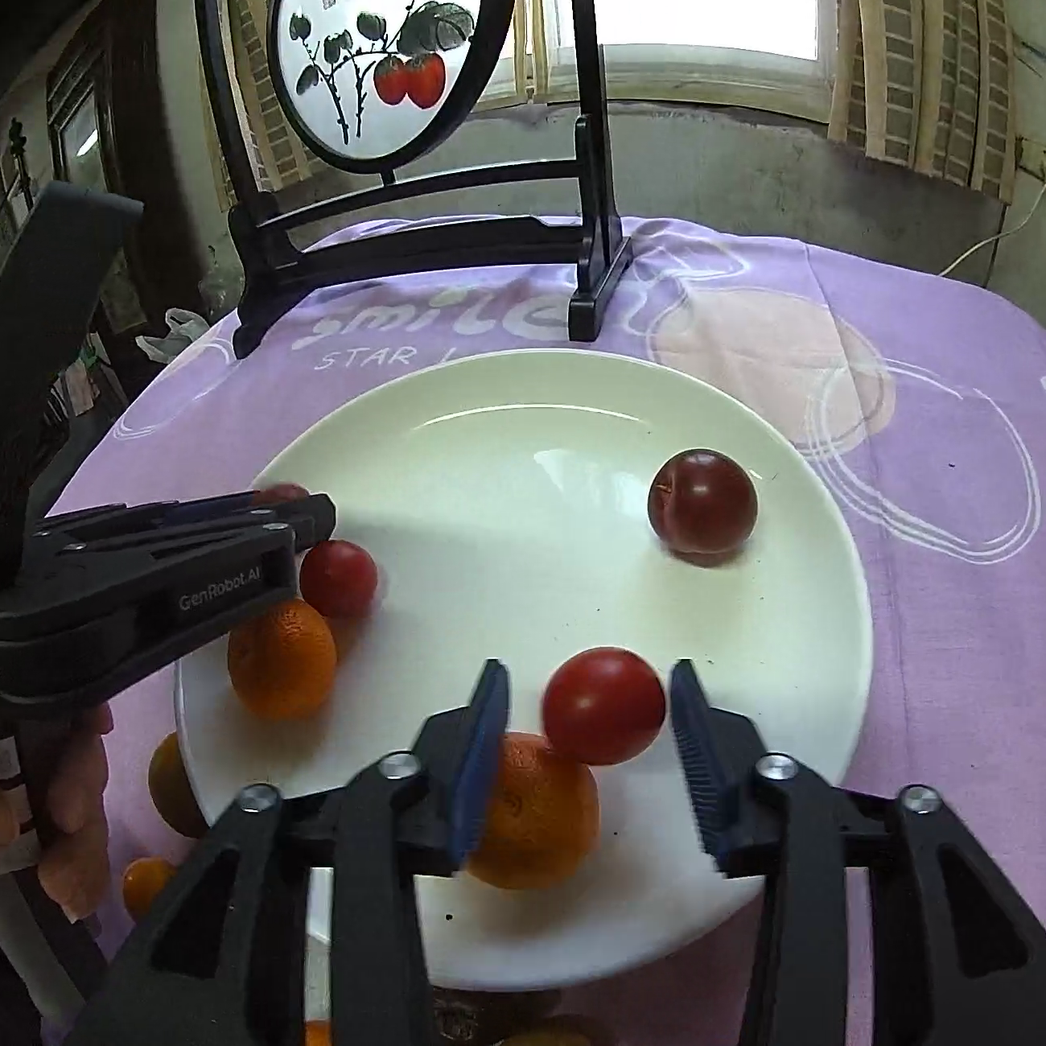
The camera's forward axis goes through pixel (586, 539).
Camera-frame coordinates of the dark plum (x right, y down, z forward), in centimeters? 3.8, -1.5, 16.7
